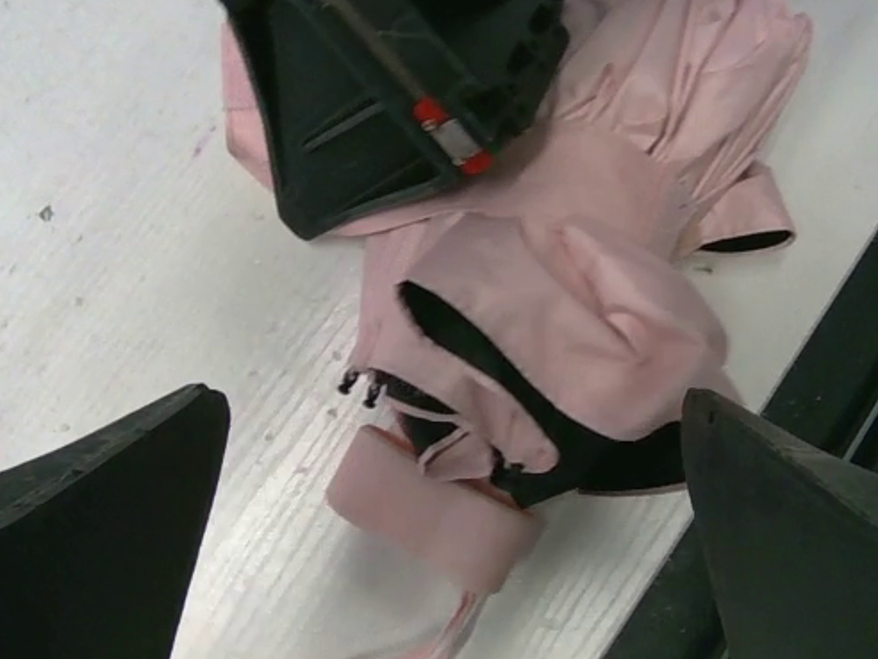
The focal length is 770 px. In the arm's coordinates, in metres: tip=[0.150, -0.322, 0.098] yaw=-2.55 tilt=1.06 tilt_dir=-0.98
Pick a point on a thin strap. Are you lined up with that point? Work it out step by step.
Thin strap: pixel (432, 652)
Going straight down, the gripper lands at: (453, 410)
Error right in the image ≈ -0.007 m
Error up in the image ≈ -0.068 m
Image right, in the arm's axes = (cos(yaw), sin(yaw)) = (cos(-2.55), sin(-2.55)) = (-0.830, -0.558)
Image up, in the arm's axes = (-sin(yaw), cos(yaw)) = (0.558, -0.830)
Move = error right × image right + error up × image up = -0.007 × (-0.830, -0.558) + (-0.068) × (0.558, -0.830) = (-0.032, 0.060) m
New position = tip + move = (0.150, -0.322) + (-0.032, 0.060) = (0.118, -0.262) m
Length of the move = √((-0.032)² + 0.060²) = 0.068 m
Lined up (within 0.02 m)? 0.068 ≥ 0.02, so no
